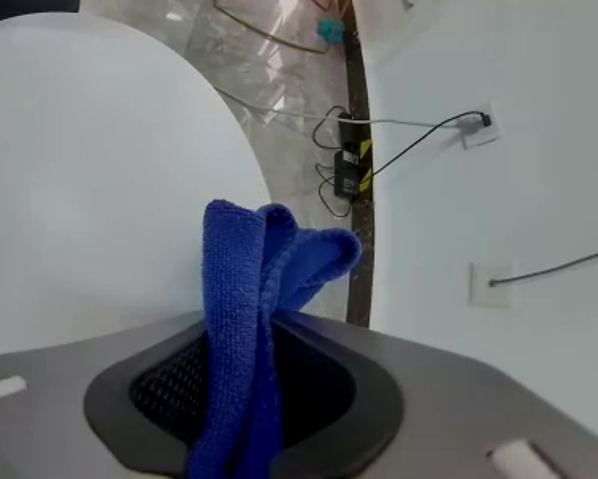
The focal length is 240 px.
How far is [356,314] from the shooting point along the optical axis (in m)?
0.73

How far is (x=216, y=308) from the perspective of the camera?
0.09m

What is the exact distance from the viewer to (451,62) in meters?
0.50

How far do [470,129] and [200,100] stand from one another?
614 millimetres

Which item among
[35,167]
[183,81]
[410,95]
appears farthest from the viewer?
[410,95]

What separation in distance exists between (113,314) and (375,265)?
0.67m

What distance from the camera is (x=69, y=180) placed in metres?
0.09

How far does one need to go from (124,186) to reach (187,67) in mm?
92

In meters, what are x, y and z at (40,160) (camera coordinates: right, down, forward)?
(-0.141, -0.036, 0.080)

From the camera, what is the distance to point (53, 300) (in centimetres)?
8.8

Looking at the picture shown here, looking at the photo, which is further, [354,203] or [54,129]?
[354,203]

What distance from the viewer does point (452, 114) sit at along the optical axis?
0.52m

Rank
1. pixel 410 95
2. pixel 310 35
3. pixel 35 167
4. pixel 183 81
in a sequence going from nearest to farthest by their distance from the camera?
pixel 35 167 → pixel 183 81 → pixel 410 95 → pixel 310 35

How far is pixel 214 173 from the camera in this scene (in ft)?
0.44

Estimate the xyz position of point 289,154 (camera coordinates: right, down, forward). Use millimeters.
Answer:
(-22, -241, 659)

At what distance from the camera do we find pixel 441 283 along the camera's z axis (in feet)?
1.78

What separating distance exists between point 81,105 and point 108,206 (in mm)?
67

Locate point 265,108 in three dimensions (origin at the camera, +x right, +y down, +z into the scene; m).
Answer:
(-0.087, -0.376, 0.619)

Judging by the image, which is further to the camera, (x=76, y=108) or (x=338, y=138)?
(x=338, y=138)

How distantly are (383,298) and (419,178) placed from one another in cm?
33.2

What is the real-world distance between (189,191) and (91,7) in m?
0.82

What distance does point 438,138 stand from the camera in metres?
0.55
